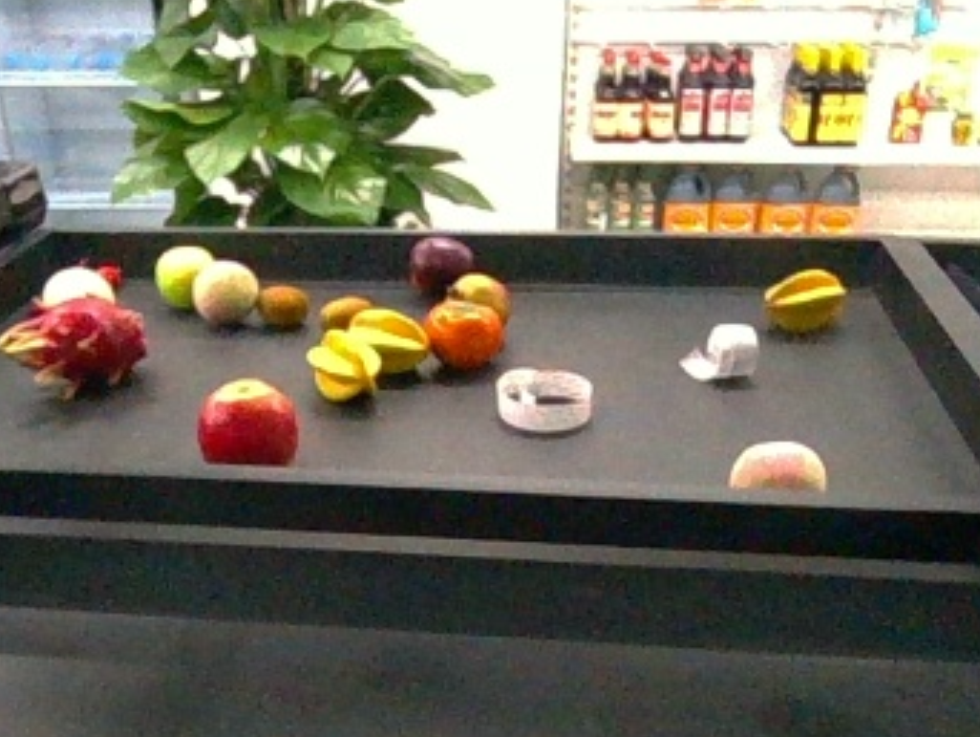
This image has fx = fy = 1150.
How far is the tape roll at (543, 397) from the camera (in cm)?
116.2
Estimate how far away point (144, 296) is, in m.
1.503
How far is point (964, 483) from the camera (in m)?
1.026
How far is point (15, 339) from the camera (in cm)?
118.4
